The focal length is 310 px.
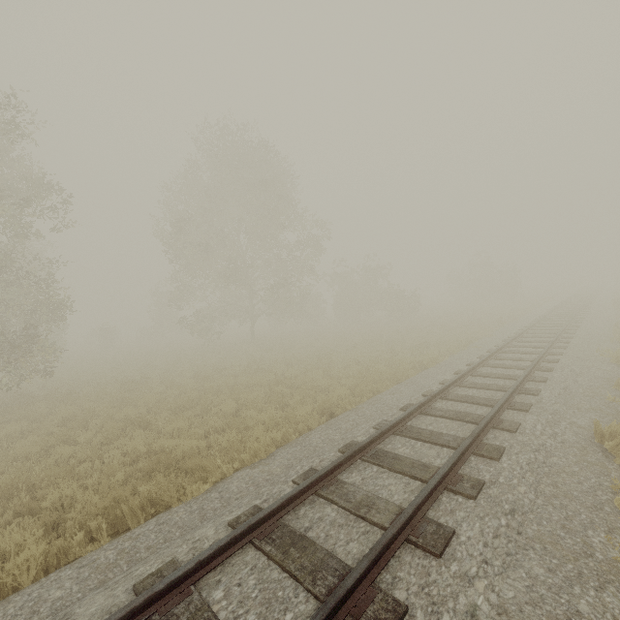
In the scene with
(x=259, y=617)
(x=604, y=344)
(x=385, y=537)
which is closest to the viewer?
(x=259, y=617)

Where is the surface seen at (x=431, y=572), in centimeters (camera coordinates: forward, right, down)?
(335, 131, 283)

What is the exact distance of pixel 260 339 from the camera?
87.5ft

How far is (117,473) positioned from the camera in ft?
21.8

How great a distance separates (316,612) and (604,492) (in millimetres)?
4528

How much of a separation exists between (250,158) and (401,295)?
19.0 m

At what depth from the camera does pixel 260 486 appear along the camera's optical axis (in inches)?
217

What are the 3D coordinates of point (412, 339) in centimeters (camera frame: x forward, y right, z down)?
(2000, 659, 191)

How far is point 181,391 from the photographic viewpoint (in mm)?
13344

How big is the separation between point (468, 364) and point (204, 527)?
32.9 ft

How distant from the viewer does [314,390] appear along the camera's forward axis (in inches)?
428

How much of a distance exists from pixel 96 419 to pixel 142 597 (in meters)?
9.11

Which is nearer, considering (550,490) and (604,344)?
(550,490)

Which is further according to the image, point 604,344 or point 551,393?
point 604,344

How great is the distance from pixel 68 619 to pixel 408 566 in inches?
145

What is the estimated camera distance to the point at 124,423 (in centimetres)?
1002

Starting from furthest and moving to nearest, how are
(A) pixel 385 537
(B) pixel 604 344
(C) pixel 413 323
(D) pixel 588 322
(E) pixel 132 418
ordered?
(C) pixel 413 323, (D) pixel 588 322, (B) pixel 604 344, (E) pixel 132 418, (A) pixel 385 537

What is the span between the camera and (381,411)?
27.4 feet

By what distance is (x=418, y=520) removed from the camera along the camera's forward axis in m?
4.01

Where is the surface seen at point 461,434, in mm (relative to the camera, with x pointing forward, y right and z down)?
(6293, 3078, 2527)

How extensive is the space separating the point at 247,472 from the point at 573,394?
330 inches

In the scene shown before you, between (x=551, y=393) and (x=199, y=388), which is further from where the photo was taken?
(x=199, y=388)
